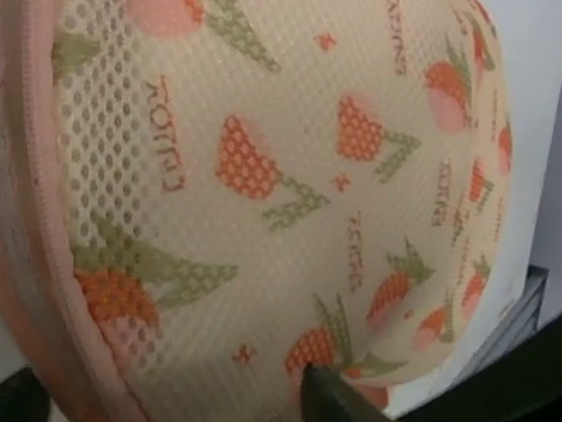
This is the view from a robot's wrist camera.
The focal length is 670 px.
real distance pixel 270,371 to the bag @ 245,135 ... 5.5 cm
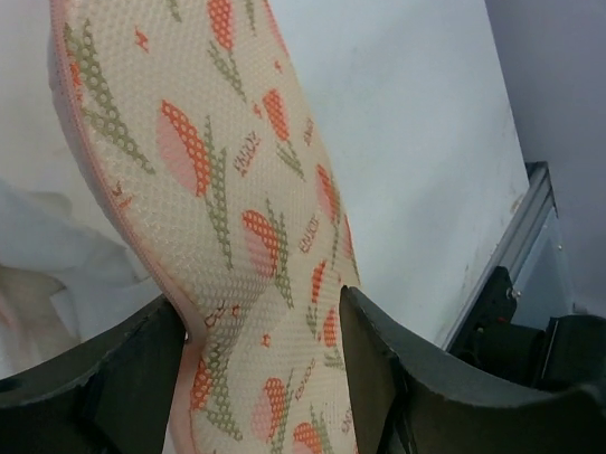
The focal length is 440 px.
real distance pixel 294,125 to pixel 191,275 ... 9.7 cm
